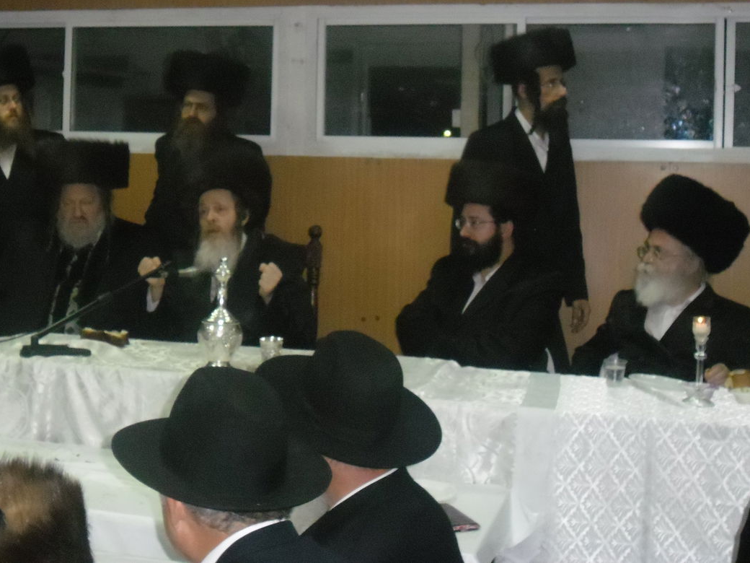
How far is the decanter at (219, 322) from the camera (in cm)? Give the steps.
Edges: (226, 258), (211, 366)
True span ≈ 34.9 cm
Span in pixels = sqrt((226 - 211)^2 + (366 - 258)^2) = 109 px
Focal length ≈ 1280 px
Distance from the camera = focal length * true span / span in pixels = 1280 * 34.9 / 109 = 409.8 cm
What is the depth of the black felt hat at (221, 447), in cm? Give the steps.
Edges: (115, 458), (324, 458)
True span ≈ 33.0 cm
Span in pixels = 324 - 115 = 209 px
Distance from the camera = focal length * true span / span in pixels = 1280 * 33.0 / 209 = 202.1 cm
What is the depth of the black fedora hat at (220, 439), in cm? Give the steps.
Edges: (117, 461), (327, 462)
True span ≈ 33.2 cm
Span in pixels = sqrt((327 - 117)^2 + (462 - 461)^2) = 210 px
Distance from the camera = focal length * true span / span in pixels = 1280 * 33.2 / 210 = 202.4 cm
